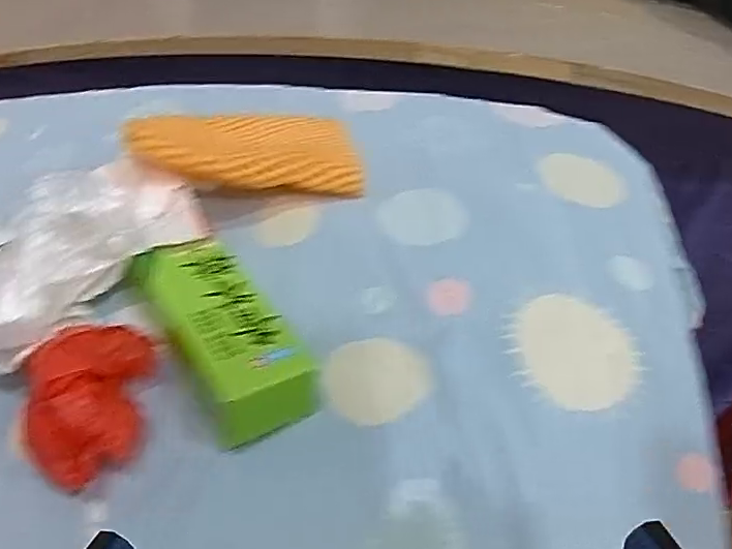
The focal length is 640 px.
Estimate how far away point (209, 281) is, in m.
0.26
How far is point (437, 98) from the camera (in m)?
0.42
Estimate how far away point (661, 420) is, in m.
0.26
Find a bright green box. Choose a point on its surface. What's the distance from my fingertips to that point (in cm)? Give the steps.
Where the fingertips would meet: at (374, 515), depth: about 13.1 cm
Bright green box: at (255, 371), depth: about 22.9 cm
Ahead = object depth - fingertip depth = 22.9 - 13.1 = 9.8 cm
Right of the fingertips: about -4.3 cm
Down from the fingertips: about -2.7 cm
Distance = sqrt(ahead^2 + right^2 + down^2) = sqrt(9.8^2 + (-4.3)^2 + (-2.7)^2) = 11.0 cm
